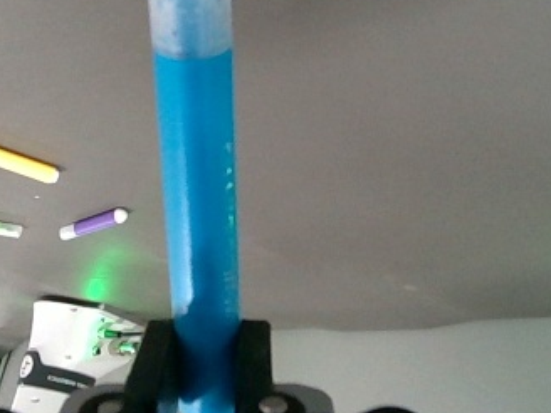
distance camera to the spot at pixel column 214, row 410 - 16 cm
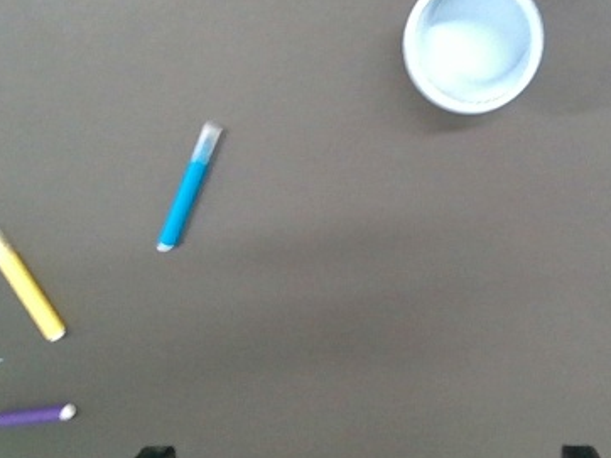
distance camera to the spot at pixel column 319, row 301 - 63 cm
